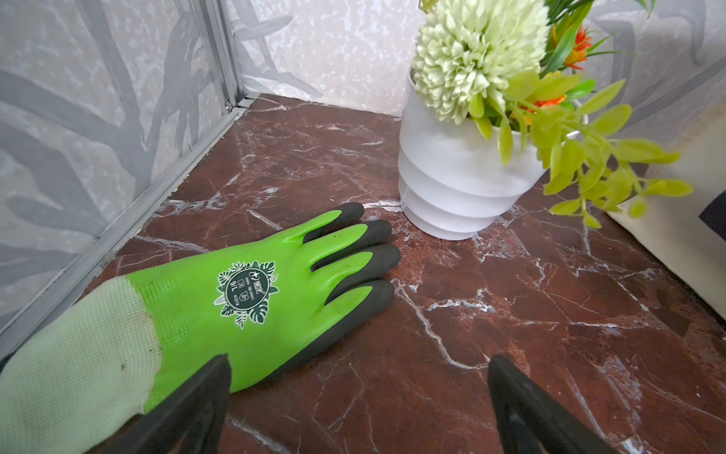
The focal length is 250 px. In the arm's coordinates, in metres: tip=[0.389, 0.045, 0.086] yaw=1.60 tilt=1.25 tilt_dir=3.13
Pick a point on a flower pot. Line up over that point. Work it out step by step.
Flower pot: pixel (457, 186)
Where the gripper would land: (346, 414)
Offset right in the image ≈ 0.069 m
Offset up in the image ≈ 0.118 m
Image right, in the arm's axes = (cos(yaw), sin(yaw)) = (cos(1.60), sin(1.60)) = (-0.029, 1.000)
Image up, in the arm's axes = (-sin(yaw), cos(yaw)) = (-1.000, -0.029)
Move = offset right · image right + offset up · image up = 0.069 · (-0.029, 1.000) + 0.118 · (-1.000, -0.029) = (-0.120, 0.066) m
Goal = tip + move = (0.389, 0.045) + (-0.120, 0.066) = (0.269, 0.111) m
Length of the move = √((-0.120)² + 0.066²) = 0.137 m
Lined up already (within 0.02 m)? 0.137 ≥ 0.02, so no
